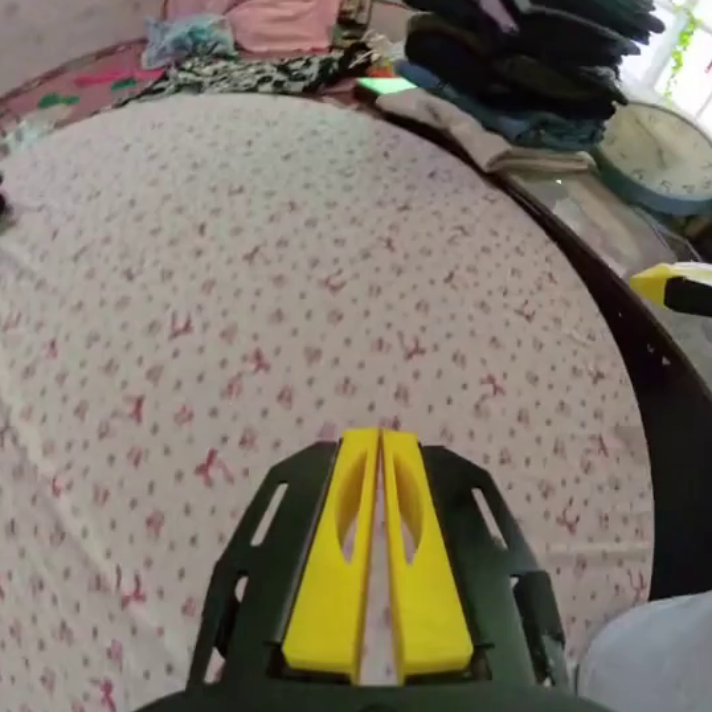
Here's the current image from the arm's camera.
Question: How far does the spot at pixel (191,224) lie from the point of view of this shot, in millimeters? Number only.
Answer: 430

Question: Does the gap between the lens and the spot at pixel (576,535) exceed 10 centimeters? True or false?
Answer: true

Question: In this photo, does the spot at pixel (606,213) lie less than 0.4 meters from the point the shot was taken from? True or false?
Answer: false

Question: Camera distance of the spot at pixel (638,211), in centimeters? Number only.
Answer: 64.6

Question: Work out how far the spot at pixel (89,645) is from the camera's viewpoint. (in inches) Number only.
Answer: 6.8

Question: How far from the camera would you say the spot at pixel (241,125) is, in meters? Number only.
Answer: 0.606

